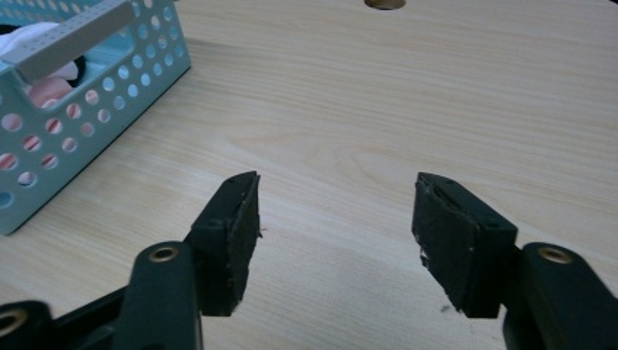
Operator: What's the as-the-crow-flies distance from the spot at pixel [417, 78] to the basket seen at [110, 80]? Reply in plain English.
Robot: The basket seen at [110, 80] lies at a distance from the spot at pixel [417, 78] of about 23.8 centimeters.
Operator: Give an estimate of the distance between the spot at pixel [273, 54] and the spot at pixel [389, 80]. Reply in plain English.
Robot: The direct distance between the spot at pixel [273, 54] and the spot at pixel [389, 80] works out to 11.5 centimeters.
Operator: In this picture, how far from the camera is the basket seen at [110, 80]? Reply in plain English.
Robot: The z-distance from the camera to the basket seen at [110, 80] is 21.6 centimeters.
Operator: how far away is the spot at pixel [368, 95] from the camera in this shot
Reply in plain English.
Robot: The range from the camera to the spot at pixel [368, 95] is 26.0 centimeters.
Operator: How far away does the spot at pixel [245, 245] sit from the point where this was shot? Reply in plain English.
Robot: Along the camera's viewing axis, the spot at pixel [245, 245] is 8.3 centimeters out.
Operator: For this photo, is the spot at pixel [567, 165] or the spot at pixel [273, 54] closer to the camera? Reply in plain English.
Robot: Looking at the spot at pixel [567, 165] and the spot at pixel [273, 54], what sits nearer the lens is the spot at pixel [567, 165].
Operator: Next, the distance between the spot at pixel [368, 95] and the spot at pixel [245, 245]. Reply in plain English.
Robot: distance from the spot at pixel [368, 95] to the spot at pixel [245, 245] is roughly 20.6 centimeters
